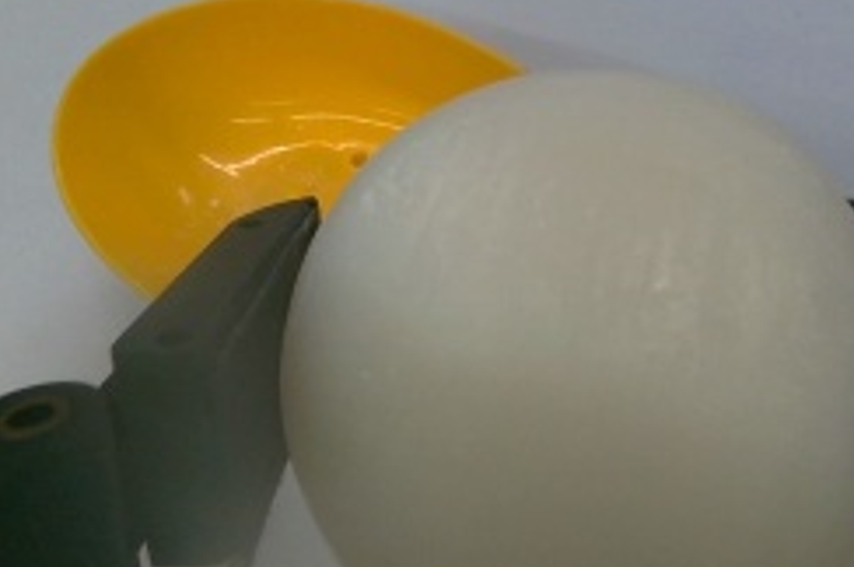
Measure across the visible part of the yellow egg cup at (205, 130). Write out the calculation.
Real size ~ 8.3 cm
Endpoints: (63, 199), (429, 23)
Size in pixels = sqrt((429 - 63)**2 + (199 - 23)**2) = 406 px
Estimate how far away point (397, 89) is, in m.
0.18
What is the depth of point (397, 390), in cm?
6.7
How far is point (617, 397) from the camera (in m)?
0.06
